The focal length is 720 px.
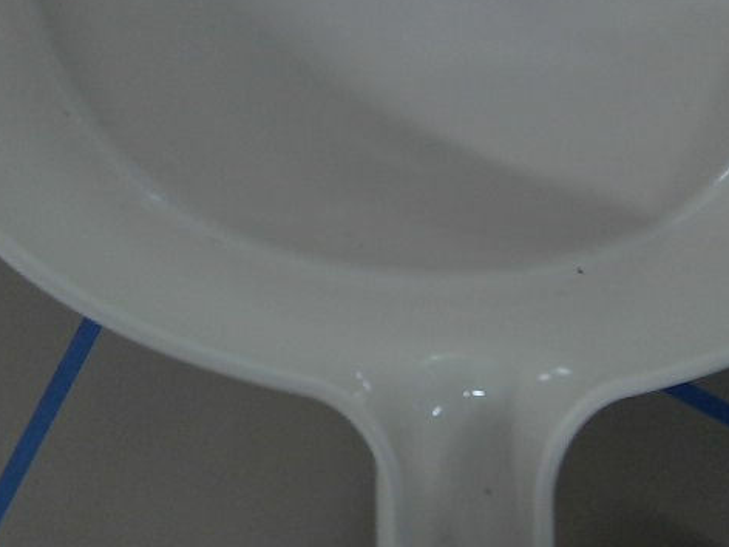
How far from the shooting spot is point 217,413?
0.364 metres

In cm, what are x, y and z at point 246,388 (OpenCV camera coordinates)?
(-5.9, 5.7, 36.4)

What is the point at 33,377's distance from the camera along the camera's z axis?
365mm

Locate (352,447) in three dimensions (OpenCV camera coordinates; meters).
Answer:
(-0.006, 0.087, 0.365)

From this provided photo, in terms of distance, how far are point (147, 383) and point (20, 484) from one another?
0.079 m

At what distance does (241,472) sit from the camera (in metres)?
0.365

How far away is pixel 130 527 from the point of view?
366 millimetres

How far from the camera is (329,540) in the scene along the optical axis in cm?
36.5

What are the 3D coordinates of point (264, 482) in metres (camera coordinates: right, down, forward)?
(-0.050, 0.105, 0.365)

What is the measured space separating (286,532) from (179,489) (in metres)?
0.057

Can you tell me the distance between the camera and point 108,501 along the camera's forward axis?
1.201 ft

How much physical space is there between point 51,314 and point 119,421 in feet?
0.205

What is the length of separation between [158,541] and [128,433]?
0.056 metres

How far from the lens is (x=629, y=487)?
0.362 meters

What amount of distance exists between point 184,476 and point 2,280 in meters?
0.132

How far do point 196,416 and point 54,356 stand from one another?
76 mm

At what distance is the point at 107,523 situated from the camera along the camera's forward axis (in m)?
0.366

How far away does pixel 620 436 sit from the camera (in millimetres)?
361
